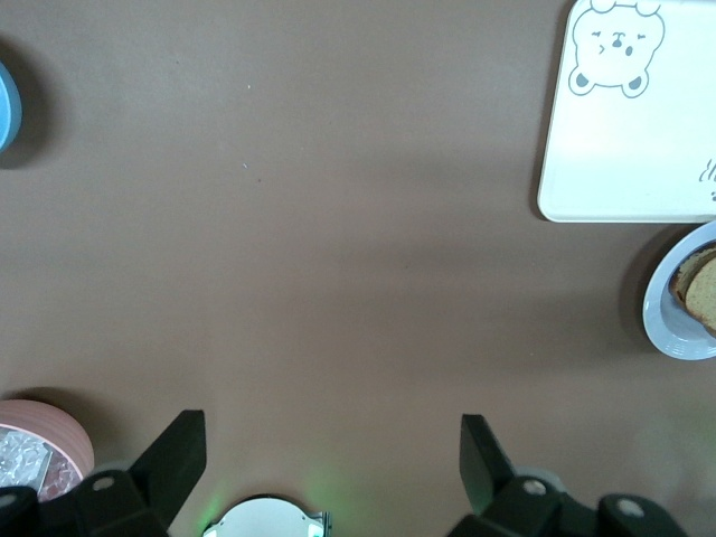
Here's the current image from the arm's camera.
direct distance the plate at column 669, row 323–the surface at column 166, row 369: 28 inches
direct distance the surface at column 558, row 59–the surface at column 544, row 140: 4 inches
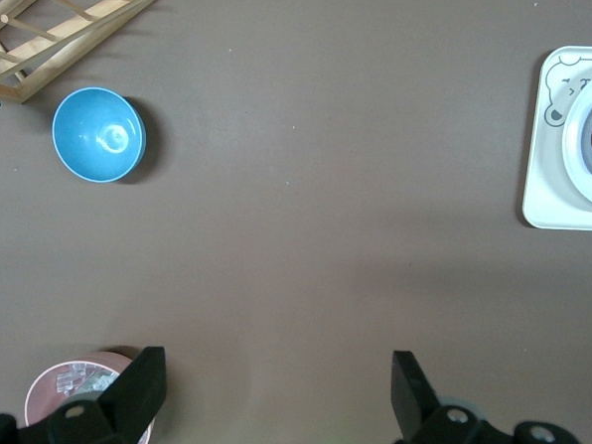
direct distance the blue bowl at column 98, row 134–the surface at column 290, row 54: 13 inches
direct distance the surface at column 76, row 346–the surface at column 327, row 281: 18 inches
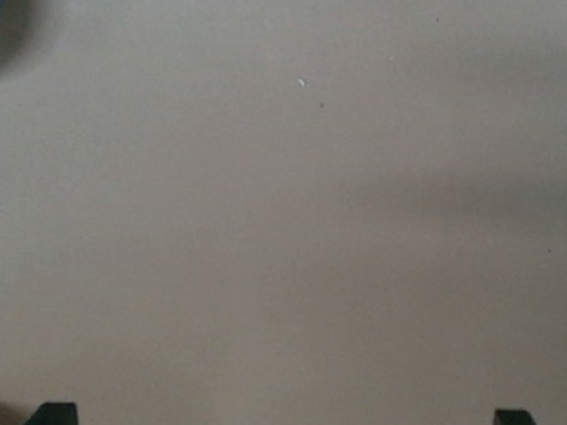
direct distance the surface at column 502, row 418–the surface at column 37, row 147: 19 inches
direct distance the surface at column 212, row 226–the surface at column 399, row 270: 6 inches
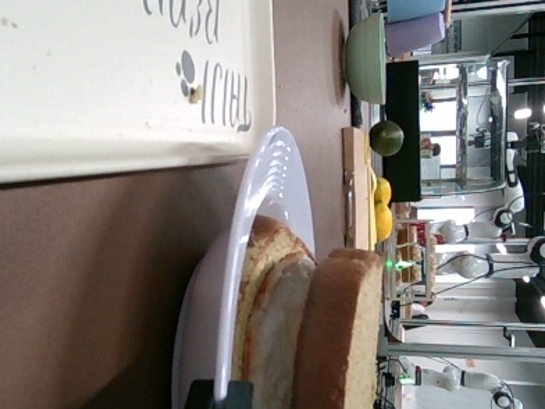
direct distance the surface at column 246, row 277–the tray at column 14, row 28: 5 inches
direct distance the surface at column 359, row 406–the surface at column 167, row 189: 5 inches
